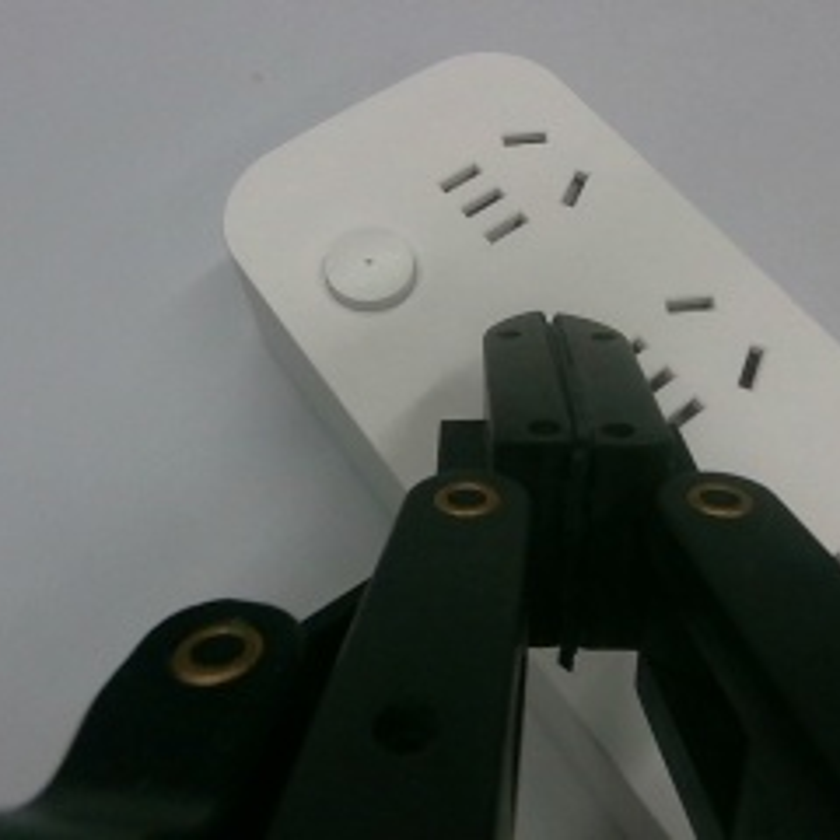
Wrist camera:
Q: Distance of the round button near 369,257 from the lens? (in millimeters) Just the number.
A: 119
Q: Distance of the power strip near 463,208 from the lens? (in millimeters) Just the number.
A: 126
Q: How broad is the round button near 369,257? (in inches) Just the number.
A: 0.6
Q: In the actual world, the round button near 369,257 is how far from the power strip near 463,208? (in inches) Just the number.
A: 0.7
